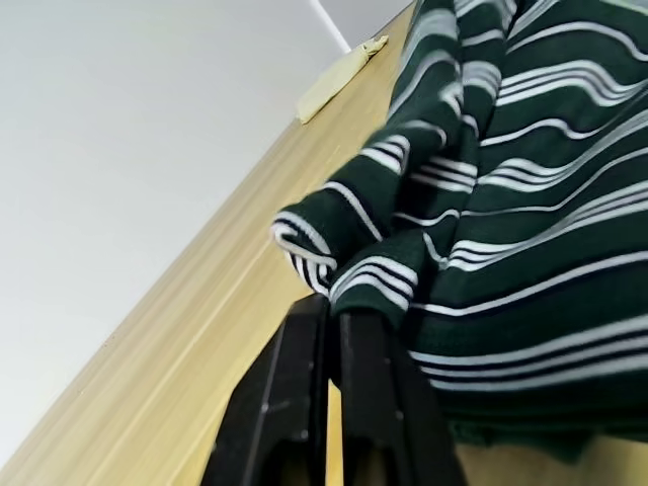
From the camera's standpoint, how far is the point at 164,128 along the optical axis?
0.577 meters

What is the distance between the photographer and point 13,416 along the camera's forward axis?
0.480 metres

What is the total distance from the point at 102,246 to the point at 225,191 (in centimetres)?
23.9

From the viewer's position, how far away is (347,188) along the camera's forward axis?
97 millimetres

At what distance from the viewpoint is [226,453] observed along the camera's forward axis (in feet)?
0.169

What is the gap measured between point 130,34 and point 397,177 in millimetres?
684

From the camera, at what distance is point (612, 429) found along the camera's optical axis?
0.249 feet

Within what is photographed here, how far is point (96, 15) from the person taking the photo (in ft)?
1.664

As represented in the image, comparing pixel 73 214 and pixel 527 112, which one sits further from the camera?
pixel 73 214

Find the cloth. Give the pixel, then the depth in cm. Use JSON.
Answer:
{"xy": [486, 203], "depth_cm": 12.3}

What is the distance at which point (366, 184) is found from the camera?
3.91 inches

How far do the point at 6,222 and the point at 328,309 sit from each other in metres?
0.628

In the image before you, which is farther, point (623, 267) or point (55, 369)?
point (55, 369)

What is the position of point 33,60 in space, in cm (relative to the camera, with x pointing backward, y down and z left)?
(-46.3, -31.5, 45.9)

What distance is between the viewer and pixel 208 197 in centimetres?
62.4

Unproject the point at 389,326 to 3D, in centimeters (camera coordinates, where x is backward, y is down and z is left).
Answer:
(-7.3, 1.5, -1.4)

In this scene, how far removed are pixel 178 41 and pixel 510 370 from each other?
750 millimetres

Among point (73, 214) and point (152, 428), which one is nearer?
point (152, 428)
